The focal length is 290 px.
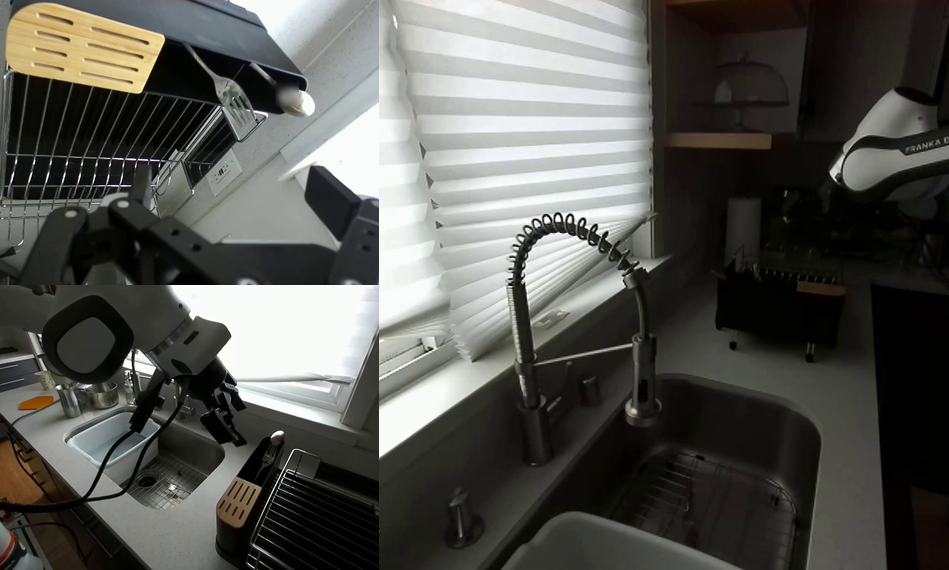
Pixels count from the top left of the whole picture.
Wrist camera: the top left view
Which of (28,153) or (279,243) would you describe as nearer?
(279,243)

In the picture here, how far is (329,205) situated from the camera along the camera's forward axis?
14.1 cm

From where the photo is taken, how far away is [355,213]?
0.12 m

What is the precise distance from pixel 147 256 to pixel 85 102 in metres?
0.33

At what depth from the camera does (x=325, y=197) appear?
0.474 ft

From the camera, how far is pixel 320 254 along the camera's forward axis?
0.09m

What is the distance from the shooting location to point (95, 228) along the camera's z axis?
10.8 cm

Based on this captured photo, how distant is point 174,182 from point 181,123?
0.40 meters

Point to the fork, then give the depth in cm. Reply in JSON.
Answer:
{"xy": [228, 90], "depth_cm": 30.2}

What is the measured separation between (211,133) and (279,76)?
0.734 ft

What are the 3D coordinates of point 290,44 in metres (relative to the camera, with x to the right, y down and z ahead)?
(0.188, -0.182, 0.553)

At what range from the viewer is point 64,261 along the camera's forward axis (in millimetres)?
82

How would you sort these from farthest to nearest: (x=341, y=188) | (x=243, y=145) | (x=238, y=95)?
1. (x=243, y=145)
2. (x=238, y=95)
3. (x=341, y=188)

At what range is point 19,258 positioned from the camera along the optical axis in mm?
936

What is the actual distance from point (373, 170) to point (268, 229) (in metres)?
0.24

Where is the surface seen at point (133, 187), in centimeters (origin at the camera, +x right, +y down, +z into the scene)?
(-2.5, 2.0, 12.7)

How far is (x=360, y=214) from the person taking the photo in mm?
109

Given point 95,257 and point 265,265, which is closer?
point 265,265
